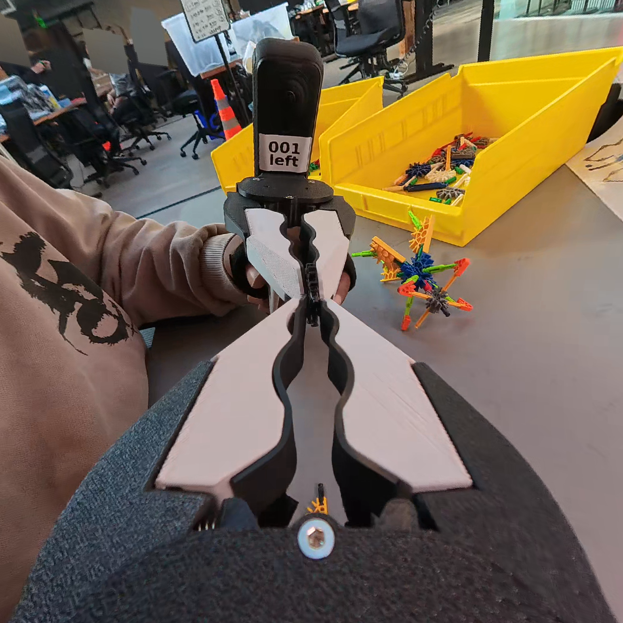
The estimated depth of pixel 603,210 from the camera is 0.346 m.
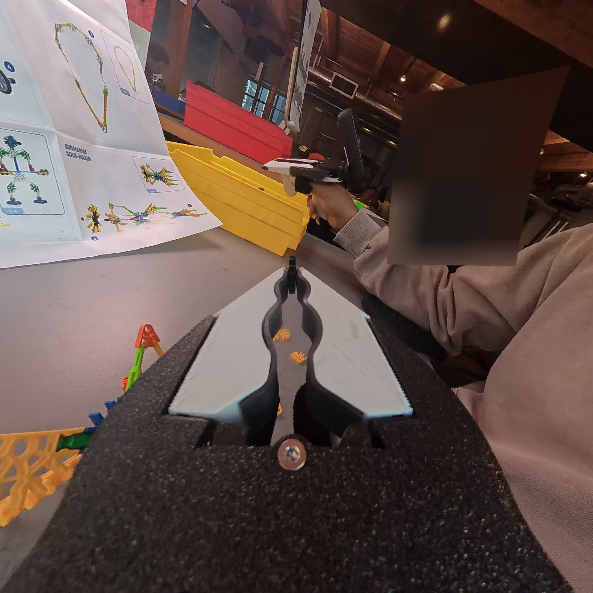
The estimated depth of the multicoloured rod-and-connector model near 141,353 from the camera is 0.142 m.
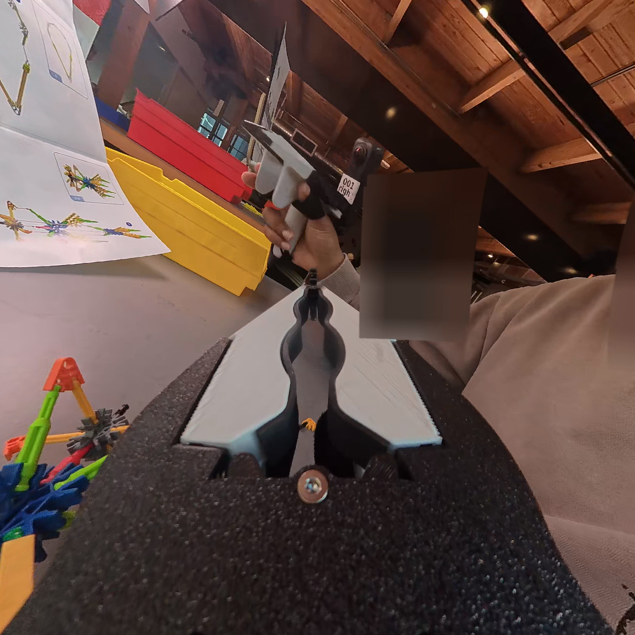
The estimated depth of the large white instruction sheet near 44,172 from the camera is 0.286 m.
